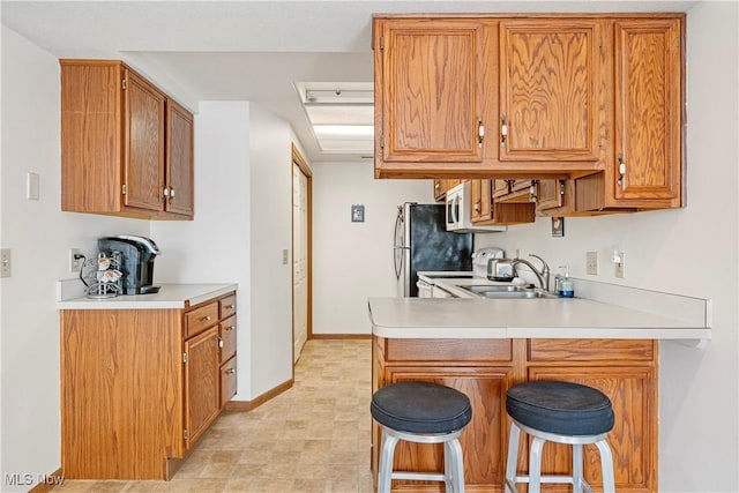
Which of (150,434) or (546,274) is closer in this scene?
(150,434)

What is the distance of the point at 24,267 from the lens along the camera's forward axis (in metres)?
1.97

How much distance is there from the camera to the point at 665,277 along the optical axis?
1854 mm

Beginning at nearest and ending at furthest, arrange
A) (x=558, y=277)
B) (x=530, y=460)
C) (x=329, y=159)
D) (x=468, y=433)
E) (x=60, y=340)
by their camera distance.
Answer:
(x=530, y=460)
(x=468, y=433)
(x=60, y=340)
(x=558, y=277)
(x=329, y=159)

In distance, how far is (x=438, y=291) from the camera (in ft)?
11.9

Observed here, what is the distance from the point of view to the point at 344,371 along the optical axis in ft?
13.7

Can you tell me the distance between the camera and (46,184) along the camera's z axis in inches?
83.7

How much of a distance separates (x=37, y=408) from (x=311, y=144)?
3227mm

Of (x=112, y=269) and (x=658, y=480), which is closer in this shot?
(x=658, y=480)

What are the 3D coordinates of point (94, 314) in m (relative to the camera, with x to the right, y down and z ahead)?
(-1.33, 0.33, 2.21)

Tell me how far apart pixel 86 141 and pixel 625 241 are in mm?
2654

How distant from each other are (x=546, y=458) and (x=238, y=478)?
1.45 metres

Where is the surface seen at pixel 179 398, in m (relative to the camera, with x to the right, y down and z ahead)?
(-0.93, 0.75, 2.24)

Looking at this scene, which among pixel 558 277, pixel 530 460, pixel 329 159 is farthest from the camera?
pixel 329 159

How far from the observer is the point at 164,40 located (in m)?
1.97

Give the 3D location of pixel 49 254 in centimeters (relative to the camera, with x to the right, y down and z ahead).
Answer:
(-150, 4, 213)

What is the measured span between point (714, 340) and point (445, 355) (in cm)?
96

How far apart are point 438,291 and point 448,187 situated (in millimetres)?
1335

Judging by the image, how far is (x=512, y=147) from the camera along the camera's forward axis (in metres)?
1.79

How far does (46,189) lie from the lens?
6.97 ft

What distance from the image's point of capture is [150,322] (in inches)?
87.6

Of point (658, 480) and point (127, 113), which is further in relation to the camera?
point (127, 113)

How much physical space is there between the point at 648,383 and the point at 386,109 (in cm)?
151
